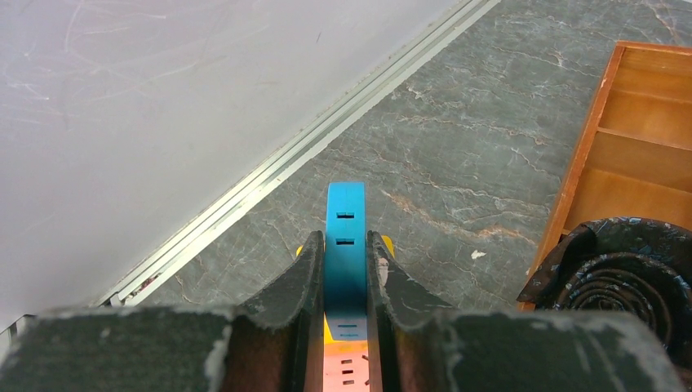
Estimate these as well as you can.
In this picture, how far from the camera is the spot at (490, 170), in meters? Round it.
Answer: 0.31 m
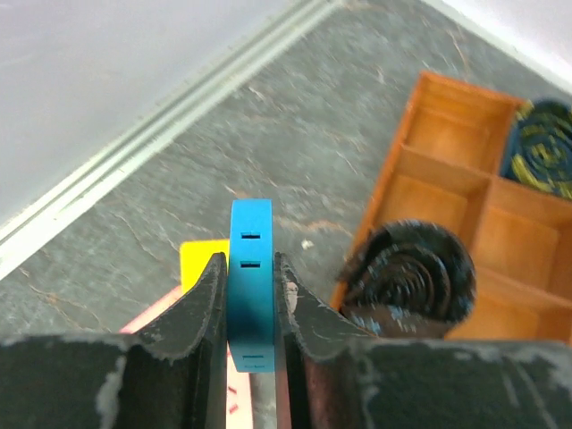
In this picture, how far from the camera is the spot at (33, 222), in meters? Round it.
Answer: 0.41 m
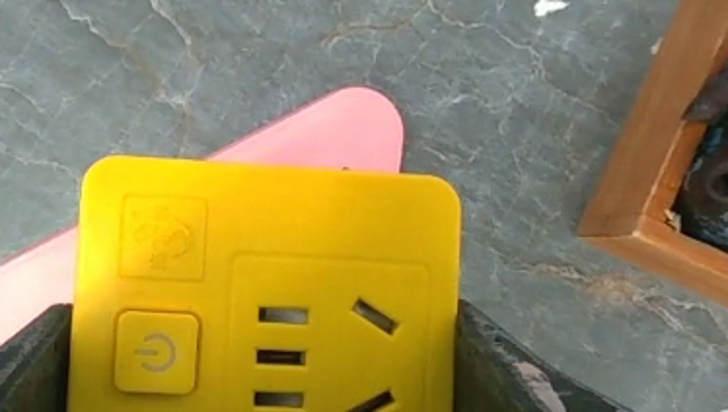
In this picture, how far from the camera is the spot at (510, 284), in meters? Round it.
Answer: 0.28 m
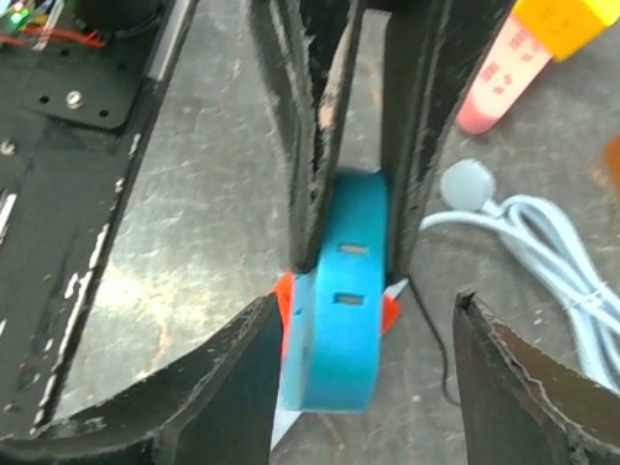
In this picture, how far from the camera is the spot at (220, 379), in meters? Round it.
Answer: 0.09 m
